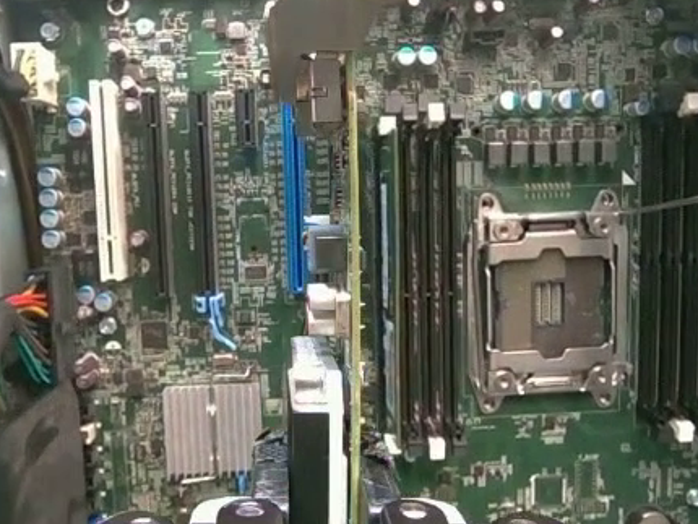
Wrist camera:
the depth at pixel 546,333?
roughly 30.5 cm
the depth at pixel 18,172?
roughly 26.5 cm
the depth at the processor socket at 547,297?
roughly 30.5 cm
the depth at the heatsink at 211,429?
roughly 28.8 cm
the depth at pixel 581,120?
roughly 30.1 cm
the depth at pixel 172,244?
roughly 28.2 cm
